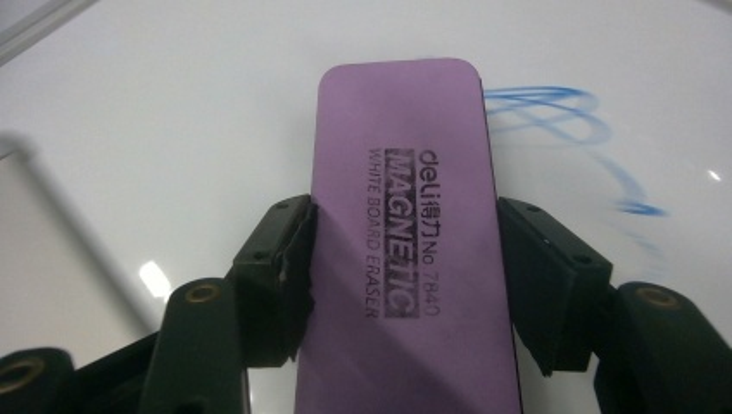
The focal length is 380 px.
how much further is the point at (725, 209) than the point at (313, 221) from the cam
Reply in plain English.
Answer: About 3.3 centimetres further away.
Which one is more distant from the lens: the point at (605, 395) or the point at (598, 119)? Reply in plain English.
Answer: The point at (598, 119), by depth.
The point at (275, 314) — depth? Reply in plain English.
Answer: Roughly 6.9 centimetres.
